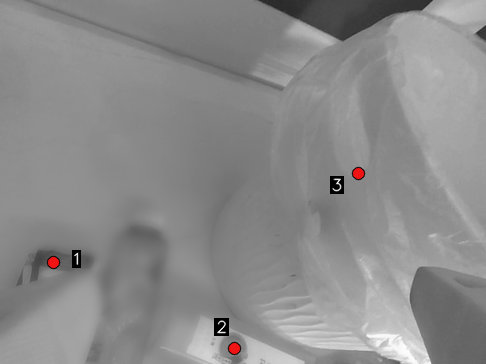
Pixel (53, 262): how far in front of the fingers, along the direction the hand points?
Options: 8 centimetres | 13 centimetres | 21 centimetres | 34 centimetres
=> 13 centimetres
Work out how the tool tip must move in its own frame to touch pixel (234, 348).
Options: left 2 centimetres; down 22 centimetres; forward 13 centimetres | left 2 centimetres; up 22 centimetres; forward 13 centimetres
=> left 2 centimetres; down 22 centimetres; forward 13 centimetres
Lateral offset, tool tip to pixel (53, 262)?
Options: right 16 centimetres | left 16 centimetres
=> left 16 centimetres
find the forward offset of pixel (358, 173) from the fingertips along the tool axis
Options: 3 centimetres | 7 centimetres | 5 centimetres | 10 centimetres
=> 10 centimetres
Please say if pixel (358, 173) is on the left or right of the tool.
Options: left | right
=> right
